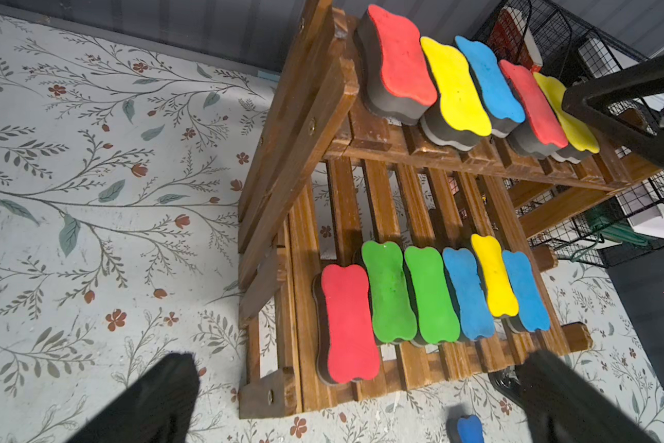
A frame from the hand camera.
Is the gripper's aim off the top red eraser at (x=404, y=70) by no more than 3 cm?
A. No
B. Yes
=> A.
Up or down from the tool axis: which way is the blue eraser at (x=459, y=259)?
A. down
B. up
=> A.
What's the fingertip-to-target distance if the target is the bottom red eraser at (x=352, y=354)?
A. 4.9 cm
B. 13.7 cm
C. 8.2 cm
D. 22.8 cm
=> B.
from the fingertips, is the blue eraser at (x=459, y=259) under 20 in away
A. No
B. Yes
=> B.
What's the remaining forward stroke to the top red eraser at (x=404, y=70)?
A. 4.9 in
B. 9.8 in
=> A.
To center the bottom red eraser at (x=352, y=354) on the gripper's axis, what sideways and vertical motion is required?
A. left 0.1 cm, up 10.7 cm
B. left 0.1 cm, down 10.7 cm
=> B.
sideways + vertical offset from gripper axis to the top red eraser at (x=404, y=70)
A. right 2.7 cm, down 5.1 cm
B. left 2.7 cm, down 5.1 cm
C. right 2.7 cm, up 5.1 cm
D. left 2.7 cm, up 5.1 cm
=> C.
